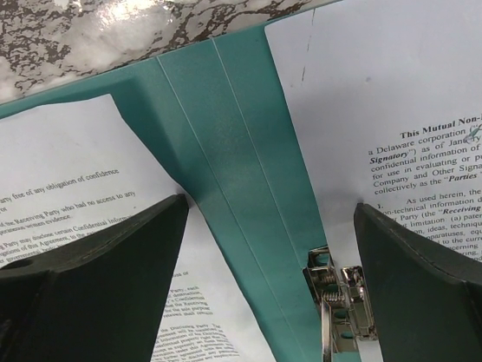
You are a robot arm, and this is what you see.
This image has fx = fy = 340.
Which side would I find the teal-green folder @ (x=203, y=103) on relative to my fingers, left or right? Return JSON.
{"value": "left"}
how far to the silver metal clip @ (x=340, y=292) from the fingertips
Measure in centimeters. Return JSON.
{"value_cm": 6.7}
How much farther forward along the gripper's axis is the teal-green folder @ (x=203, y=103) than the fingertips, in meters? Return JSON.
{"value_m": 0.018}
